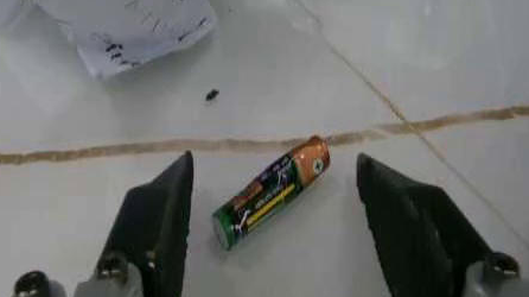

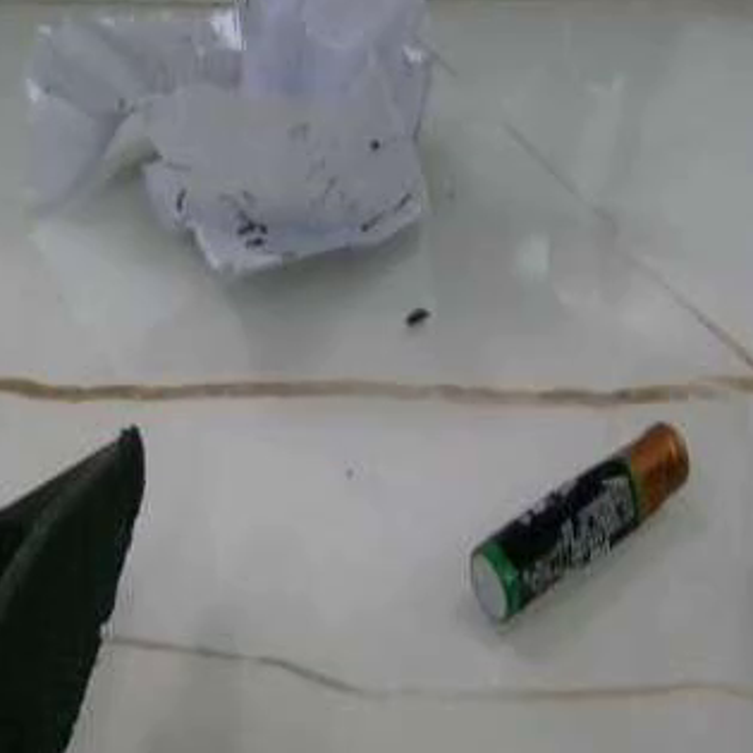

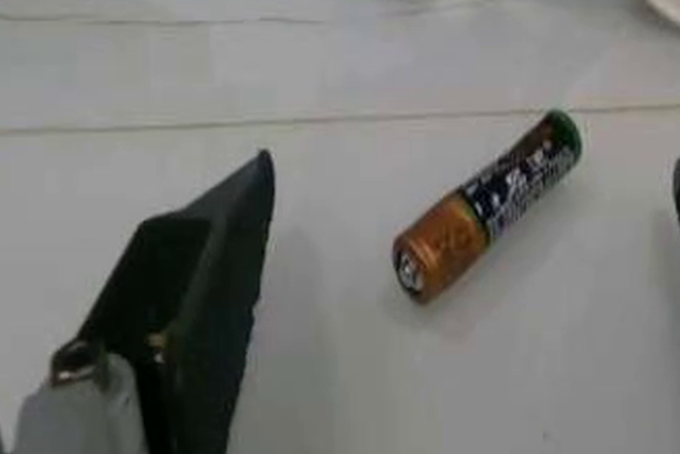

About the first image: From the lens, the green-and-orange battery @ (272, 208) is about 131mm away.
